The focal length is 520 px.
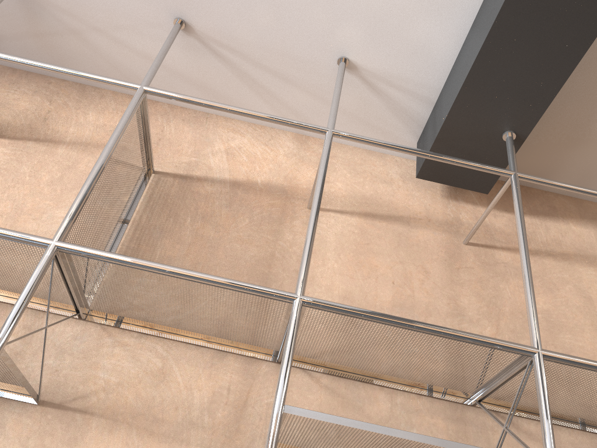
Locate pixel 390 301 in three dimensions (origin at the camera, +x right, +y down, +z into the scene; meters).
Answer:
(0.29, 0.25, 1.64)

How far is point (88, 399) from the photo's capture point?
133 cm

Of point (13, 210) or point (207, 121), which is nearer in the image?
point (13, 210)

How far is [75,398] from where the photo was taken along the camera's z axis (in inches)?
52.1

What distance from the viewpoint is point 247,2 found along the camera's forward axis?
1636mm

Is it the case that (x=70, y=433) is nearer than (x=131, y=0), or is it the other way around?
(x=70, y=433)

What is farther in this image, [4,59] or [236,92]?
[236,92]

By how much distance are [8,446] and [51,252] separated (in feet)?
1.64

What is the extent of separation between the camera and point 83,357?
4.55ft

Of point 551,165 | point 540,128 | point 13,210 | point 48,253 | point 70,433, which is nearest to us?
point 48,253

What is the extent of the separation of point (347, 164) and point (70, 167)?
3.25 ft

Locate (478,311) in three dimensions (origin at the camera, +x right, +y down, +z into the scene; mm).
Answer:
(580, 286, 1667)

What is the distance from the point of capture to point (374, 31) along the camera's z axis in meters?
1.64

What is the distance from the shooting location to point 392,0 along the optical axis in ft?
5.10

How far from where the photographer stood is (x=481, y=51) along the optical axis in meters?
1.44

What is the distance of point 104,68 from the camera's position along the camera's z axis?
1.94m

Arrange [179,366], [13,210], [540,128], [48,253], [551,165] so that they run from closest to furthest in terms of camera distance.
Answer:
[48,253] → [179,366] → [13,210] → [540,128] → [551,165]

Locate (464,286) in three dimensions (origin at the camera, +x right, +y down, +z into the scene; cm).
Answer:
(55, 21, 172)

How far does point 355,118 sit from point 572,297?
98 centimetres

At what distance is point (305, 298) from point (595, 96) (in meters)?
1.24

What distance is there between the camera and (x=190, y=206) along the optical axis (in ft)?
5.72

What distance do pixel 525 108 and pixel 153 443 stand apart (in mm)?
1403

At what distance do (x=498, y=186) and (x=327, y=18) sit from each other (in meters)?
0.94
